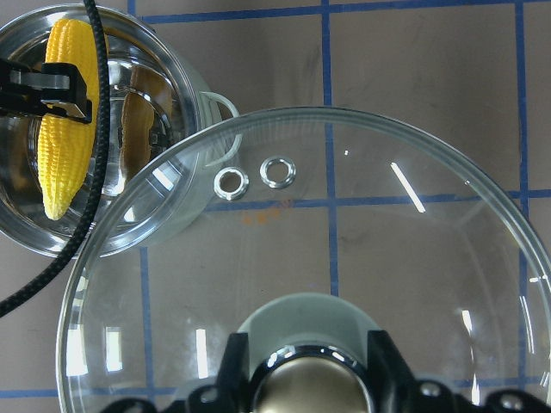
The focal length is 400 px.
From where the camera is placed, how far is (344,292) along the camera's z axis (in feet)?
1.581

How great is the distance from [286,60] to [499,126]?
0.274 meters

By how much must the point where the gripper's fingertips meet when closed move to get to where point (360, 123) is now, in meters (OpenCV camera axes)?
(0.030, -0.101, 0.043)

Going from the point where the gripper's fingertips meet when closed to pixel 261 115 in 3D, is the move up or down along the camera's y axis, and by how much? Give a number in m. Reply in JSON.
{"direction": "up", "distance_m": 0.105}

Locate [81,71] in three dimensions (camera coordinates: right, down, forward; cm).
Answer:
(-17.7, -11.8, 35.3)

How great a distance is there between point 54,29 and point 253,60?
0.728ft

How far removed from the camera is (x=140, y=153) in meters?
0.459

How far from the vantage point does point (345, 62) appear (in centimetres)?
49.0

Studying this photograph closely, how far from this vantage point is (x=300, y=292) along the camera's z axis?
0.473 m

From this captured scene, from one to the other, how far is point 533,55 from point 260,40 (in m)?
0.333

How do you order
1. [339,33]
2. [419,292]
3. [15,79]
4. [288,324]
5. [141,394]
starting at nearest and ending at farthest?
[288,324] < [141,394] < [15,79] < [419,292] < [339,33]

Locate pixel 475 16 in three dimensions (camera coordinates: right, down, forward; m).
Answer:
(0.237, -0.228, 0.481)

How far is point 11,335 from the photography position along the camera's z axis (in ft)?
1.719

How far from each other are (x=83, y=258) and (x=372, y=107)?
1.281 feet

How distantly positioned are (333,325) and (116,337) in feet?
0.420

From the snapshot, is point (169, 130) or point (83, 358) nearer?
point (83, 358)

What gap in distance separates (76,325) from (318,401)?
0.133 meters

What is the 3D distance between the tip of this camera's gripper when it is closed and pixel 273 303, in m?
0.025

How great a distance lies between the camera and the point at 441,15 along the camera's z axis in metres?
0.483

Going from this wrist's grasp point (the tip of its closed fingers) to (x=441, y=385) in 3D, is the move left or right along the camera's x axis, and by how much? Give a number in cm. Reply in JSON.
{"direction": "right", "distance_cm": 3.4}

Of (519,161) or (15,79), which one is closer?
(15,79)

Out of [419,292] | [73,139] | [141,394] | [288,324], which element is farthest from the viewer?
[419,292]

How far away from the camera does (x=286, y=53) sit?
0.492 meters

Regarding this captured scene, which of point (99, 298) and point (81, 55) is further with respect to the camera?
point (81, 55)

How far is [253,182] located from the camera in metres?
0.242

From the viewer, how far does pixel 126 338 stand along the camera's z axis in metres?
0.220

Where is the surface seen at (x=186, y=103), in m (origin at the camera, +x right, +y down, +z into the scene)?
(-0.088, -0.093, 0.369)
